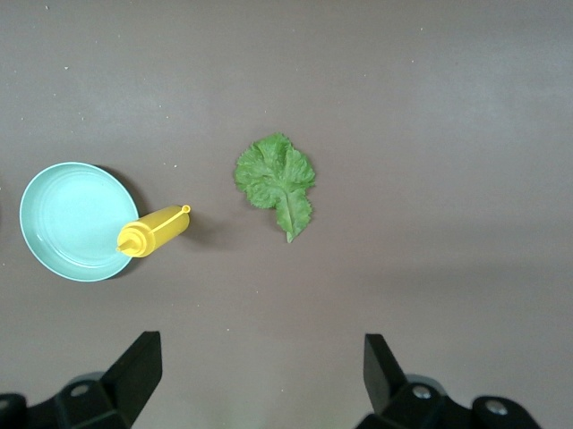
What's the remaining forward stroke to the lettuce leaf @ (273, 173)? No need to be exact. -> 0.39 metres in the pointing direction.
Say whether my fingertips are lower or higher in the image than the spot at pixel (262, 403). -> In the image, the fingertips appear higher than the spot at pixel (262, 403).
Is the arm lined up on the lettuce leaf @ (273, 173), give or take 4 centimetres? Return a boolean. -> false
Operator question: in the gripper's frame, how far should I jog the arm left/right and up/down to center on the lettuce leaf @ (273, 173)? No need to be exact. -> It's 0.01 metres left and 0.08 metres up in the gripper's frame.
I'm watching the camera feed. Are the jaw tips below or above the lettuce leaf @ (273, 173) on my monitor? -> In the photo, the jaw tips are below the lettuce leaf @ (273, 173).
